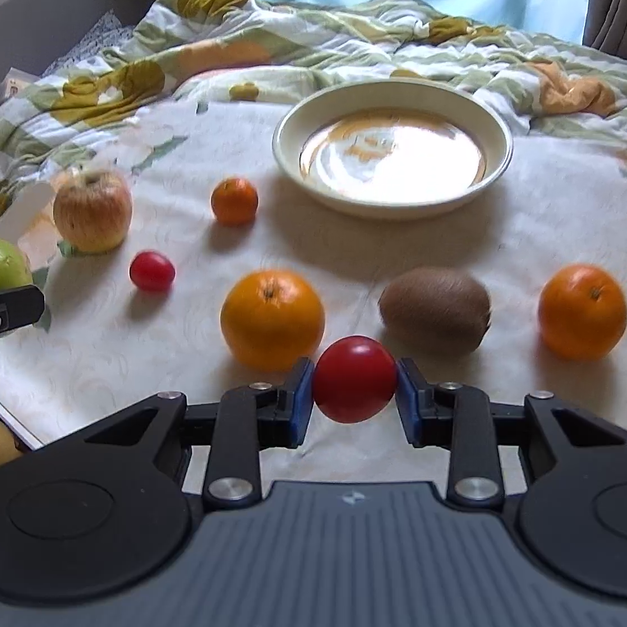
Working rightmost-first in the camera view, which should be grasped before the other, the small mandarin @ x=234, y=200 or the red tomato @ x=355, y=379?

the red tomato

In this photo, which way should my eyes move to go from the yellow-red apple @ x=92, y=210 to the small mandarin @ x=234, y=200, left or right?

right

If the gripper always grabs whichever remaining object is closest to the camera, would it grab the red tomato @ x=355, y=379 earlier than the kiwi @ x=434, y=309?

yes

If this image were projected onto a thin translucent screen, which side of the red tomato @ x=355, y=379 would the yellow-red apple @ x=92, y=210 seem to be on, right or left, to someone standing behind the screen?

right

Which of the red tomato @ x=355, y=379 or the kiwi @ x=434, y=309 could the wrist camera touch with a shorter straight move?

the red tomato

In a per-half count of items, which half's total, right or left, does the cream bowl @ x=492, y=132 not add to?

left

